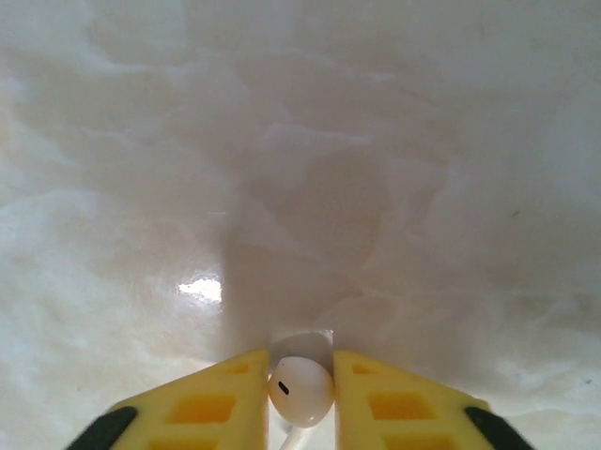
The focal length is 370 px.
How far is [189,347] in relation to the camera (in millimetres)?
97

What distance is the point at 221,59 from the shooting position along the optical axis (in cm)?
7.2

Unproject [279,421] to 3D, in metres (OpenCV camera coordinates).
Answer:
(-0.006, 0.054, 0.103)

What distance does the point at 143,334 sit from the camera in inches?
3.81

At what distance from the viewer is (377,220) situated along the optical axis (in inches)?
3.16

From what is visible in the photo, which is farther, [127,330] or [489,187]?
[127,330]

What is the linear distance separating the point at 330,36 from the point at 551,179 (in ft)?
0.173

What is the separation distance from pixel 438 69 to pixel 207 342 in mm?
82

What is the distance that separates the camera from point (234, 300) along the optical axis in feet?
0.297

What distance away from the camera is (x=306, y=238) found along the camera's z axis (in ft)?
0.273

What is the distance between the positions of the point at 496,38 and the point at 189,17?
0.057 meters

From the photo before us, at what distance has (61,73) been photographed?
76 millimetres

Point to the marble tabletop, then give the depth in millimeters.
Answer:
(300, 141), 76 millimeters

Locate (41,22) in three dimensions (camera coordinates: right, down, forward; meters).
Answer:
(-0.052, -0.041, 0.073)

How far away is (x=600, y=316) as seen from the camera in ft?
0.272
